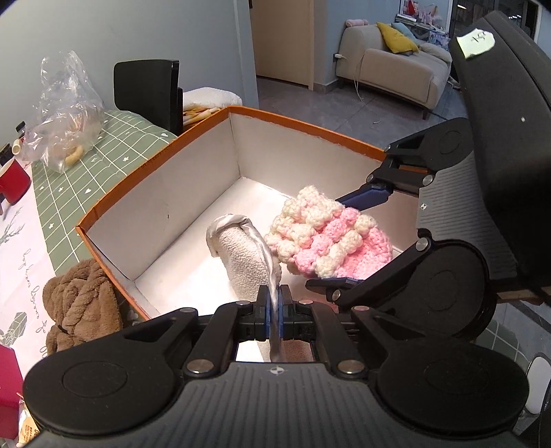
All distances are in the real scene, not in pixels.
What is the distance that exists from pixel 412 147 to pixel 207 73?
3.906 ft

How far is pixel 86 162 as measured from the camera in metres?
0.43

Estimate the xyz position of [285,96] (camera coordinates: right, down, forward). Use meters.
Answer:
(0.083, -1.193, 2.069)

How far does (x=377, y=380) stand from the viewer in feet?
0.16

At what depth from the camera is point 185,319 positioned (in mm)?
88

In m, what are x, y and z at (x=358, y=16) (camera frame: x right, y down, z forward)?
(0.804, -2.104, 1.766)

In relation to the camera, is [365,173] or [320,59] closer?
[365,173]

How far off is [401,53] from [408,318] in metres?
2.79

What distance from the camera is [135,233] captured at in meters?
0.23

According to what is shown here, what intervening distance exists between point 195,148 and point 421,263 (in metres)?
0.24

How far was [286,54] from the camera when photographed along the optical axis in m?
2.02

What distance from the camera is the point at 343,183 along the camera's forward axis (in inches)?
10.02

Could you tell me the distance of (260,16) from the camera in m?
1.81

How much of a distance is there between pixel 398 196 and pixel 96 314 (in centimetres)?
30.4

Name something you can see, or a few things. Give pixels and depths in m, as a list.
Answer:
- cream terry cloth [240, 261]: 0.166 m
- brown twisted plush [80, 307]: 0.188 m
- orange cardboard box [113, 203]: 0.194 m

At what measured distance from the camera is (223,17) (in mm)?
886

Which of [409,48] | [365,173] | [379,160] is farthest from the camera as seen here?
[409,48]

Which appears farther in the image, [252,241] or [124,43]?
[124,43]
